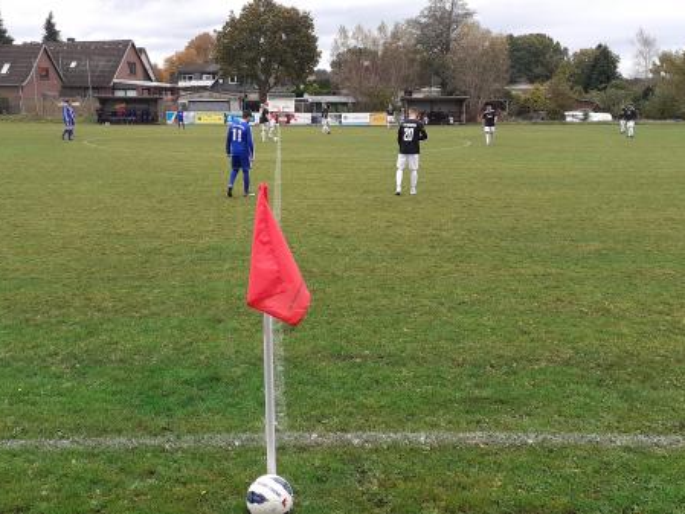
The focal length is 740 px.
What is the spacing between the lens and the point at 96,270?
354 inches

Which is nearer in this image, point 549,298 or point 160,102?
point 549,298

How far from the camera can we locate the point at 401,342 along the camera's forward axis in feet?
21.1

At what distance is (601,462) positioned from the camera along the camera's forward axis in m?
4.43

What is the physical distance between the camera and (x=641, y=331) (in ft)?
22.5

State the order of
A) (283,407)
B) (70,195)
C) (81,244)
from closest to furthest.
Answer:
(283,407)
(81,244)
(70,195)

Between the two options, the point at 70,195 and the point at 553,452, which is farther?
the point at 70,195

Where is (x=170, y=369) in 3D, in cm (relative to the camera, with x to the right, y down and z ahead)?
(-134, 88, 571)

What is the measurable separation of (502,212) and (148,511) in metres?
10.9

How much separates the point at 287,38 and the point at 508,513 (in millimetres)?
80096

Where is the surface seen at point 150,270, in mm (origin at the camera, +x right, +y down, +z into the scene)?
(-2367, 169, 9021)

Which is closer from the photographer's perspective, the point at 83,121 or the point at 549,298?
the point at 549,298

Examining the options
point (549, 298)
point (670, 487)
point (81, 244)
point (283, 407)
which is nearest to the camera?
point (670, 487)

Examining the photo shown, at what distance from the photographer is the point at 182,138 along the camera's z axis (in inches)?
1581

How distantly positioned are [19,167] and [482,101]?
6240 cm

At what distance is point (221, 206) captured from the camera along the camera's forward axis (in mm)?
14545

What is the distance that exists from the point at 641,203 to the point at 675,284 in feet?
22.6

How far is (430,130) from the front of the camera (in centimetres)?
5215

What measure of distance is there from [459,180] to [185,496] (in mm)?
15939

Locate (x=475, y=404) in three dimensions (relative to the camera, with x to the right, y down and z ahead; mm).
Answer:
(912, 1020, 5173)

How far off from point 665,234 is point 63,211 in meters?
10.4

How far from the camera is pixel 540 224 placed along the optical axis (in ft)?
40.9

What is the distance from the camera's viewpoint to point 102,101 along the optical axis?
61.1 meters
